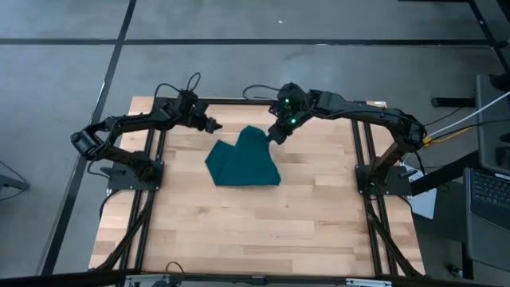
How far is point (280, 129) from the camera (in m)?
0.79
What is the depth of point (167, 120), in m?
0.85
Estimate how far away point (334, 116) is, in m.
0.72
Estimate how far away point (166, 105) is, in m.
0.90
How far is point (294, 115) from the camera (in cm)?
79.6
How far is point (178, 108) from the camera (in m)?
0.90
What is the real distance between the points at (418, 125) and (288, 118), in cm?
36.3
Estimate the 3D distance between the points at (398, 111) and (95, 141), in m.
0.81
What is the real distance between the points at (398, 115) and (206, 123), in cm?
62.3
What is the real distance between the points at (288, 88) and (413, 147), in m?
0.38
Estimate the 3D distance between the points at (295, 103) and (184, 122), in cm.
42.4
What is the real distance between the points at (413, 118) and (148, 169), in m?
0.88
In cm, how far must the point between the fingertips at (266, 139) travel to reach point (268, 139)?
1.7
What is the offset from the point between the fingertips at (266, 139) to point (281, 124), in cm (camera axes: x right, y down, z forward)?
4.6, -4.8, -7.1
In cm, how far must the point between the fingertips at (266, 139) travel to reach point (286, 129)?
10.1
